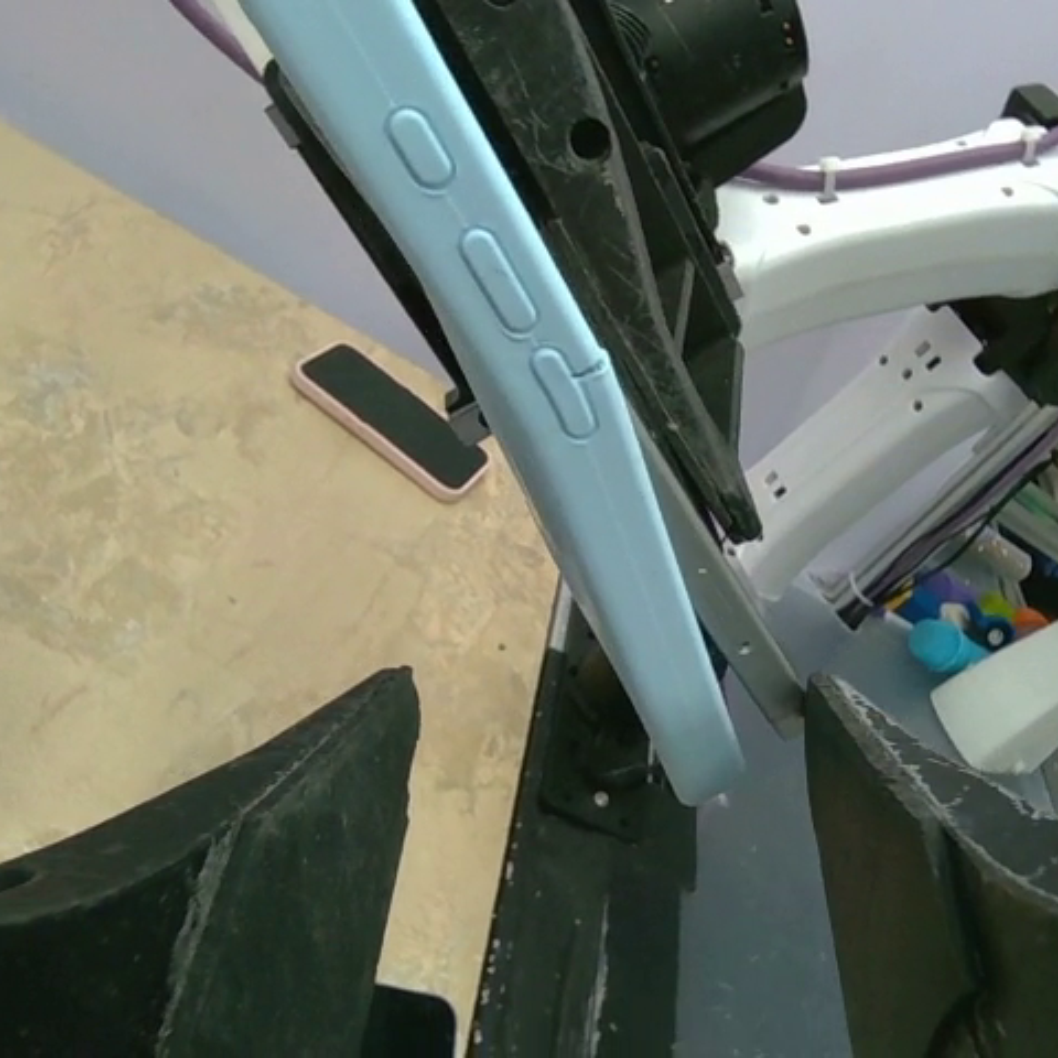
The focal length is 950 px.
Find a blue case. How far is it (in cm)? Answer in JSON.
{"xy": [355, 54], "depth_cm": 8.0}
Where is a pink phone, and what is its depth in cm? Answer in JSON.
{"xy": [344, 384], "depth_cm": 70.3}
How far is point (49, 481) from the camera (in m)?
0.510
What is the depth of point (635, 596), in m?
0.124
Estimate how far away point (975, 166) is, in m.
0.393
